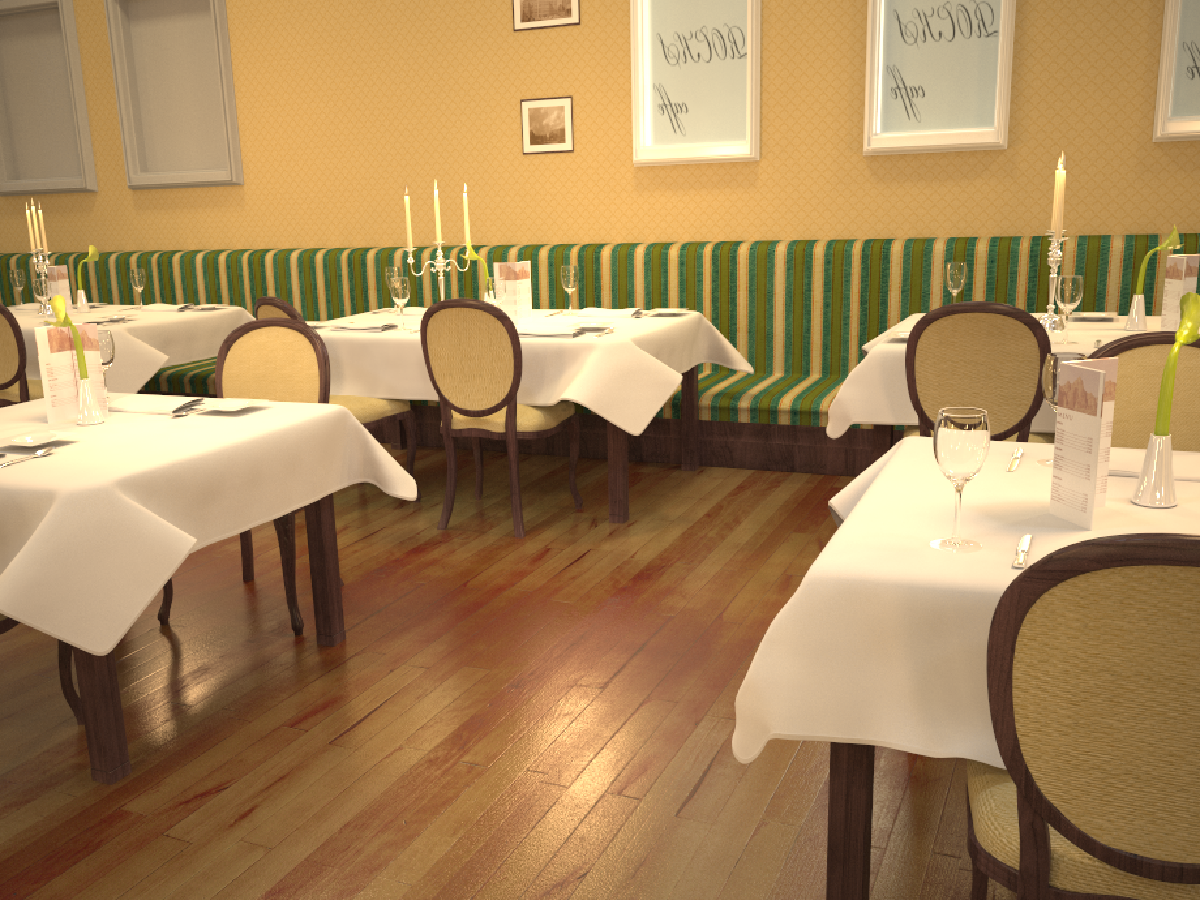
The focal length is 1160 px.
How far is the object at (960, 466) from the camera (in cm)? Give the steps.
Endpoints: (962, 406), (959, 551)
True span ≈ 23.7 cm
Span in pixels = √((962 - 959)² + (551 - 406)²) = 145 px
Distance from the camera = focal length · true span / span in pixels = 1160 · 23.7 / 145 = 189.6 cm
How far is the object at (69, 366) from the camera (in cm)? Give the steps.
Endpoints: (61, 294), (80, 424)
True span ≈ 36.5 cm
Span in pixels = √((80 - 61)² + (424 - 294)²) = 131 px
Distance from the camera = focal length · true span / span in pixels = 1160 · 36.5 / 131 = 323.2 cm
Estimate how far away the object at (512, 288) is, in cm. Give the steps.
Endpoints: (511, 262), (514, 321)
True span ≈ 26.5 cm
Span in pixels = √((514 - 511)² + (321 - 262)²) = 59 px
Distance from the camera = focal length · true span / span in pixels = 1160 · 26.5 / 59 = 521.0 cm
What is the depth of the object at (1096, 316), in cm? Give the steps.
Endpoints: (1071, 316), (1115, 317)
True span ≈ 17.2 cm
Span in pixels = √((1115 - 1071)² + (317 - 316)²) = 44 px
Distance from the camera = focal length · true span / span in pixels = 1160 · 17.2 / 44 = 453.5 cm
